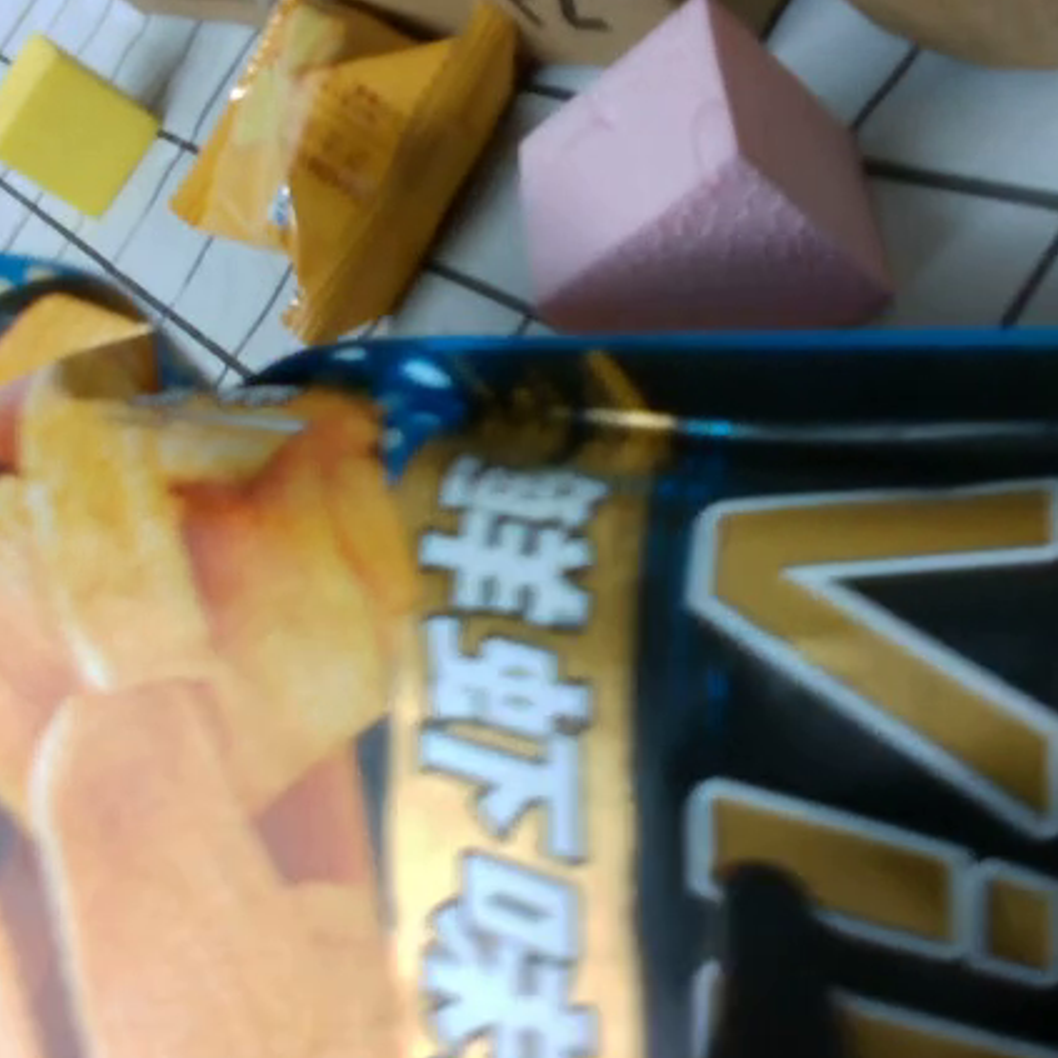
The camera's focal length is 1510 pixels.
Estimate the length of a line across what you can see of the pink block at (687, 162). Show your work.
Real span: about 4.8 cm
Edges: (520, 165), (858, 159)
Span in pixels = sqrt((858 - 520)^2 + (165 - 159)^2) = 338 px
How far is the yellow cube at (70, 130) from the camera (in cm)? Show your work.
Real span: about 4.7 cm
Edges: (0, 84), (131, 171)
Span in pixels = sqrt((131 - 0)^2 + (171 - 84)^2) = 157 px
Depth = focal length * real span / span in pixels = 1510 * 4.7 / 157 = 45.2 cm
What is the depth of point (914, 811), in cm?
11.2
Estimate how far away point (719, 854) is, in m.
0.121
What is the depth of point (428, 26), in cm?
30.7
